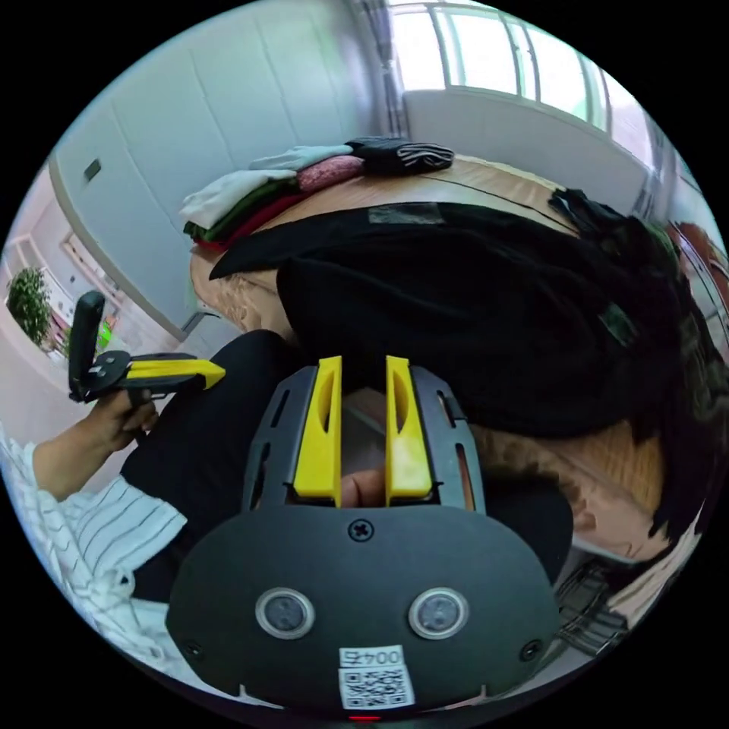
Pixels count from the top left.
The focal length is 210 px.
Q1. Camera-to-point column 481, row 373 range in centimetres? Round it.
A1. approx. 27 cm

Q2. How much distance separates the camera from point column 463, row 285 in centimetres? Round it.
A2. approx. 35 cm

Q3. Please tell me the depth of point column 416, row 355 as seen from the camera. Measure in centimetres. Round it.
A3. approx. 30 cm

Q4. Is point column 433, row 299 further back in the scene than point column 542, row 378?
A4. yes

Q5. Is point column 411, row 349 or point column 270, row 226 the nearer one?
A5. point column 411, row 349

